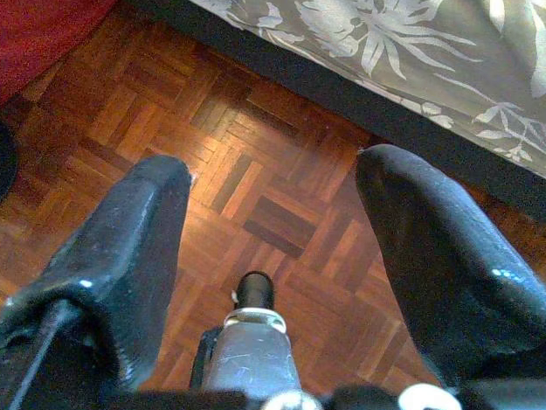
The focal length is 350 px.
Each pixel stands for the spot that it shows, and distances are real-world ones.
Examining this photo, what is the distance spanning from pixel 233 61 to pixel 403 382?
0.699 meters

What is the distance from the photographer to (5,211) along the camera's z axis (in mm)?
702

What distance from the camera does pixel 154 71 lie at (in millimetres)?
697

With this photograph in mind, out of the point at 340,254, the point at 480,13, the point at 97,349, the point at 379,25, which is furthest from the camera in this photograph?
the point at 340,254

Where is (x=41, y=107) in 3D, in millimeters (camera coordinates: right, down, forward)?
(-467, -198, 707)

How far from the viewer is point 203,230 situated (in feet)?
2.265

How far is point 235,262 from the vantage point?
2.254 ft

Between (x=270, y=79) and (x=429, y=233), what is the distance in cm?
66.9

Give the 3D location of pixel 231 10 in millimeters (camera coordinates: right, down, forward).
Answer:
(-59, -273, 490)

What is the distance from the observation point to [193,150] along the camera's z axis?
694mm

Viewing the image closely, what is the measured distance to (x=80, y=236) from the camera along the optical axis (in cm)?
6.1

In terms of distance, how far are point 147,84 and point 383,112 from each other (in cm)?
45.7

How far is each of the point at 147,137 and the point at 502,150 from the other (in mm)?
610

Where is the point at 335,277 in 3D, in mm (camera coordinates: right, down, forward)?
(121, 140, 679)

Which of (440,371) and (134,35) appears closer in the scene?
(440,371)

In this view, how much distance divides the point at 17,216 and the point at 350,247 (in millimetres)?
662

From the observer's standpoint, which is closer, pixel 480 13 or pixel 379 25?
pixel 480 13

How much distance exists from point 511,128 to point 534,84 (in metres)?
0.095

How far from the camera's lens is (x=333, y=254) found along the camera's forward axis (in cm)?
68.0

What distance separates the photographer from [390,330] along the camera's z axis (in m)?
0.672

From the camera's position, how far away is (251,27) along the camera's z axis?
513mm

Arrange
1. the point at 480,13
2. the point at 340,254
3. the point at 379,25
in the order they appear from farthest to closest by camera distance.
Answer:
the point at 340,254 > the point at 379,25 > the point at 480,13

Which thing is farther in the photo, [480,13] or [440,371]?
[480,13]
